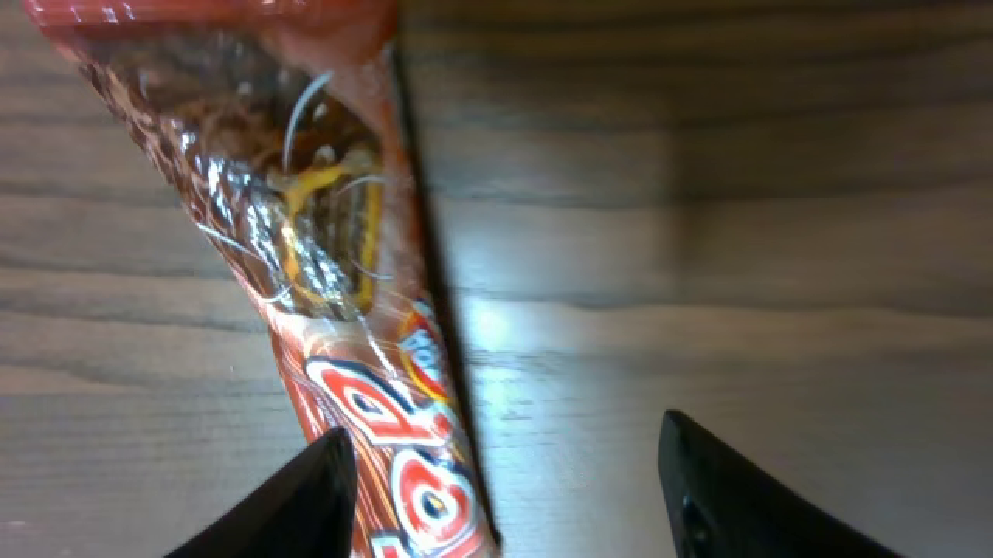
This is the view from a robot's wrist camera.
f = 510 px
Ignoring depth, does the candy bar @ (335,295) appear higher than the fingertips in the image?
Yes.

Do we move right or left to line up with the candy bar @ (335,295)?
Left for the candy bar @ (335,295).

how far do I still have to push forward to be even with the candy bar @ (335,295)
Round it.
Still 2 centimeters.

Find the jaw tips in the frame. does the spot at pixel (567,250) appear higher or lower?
In the frame, the spot at pixel (567,250) appears higher than the jaw tips.

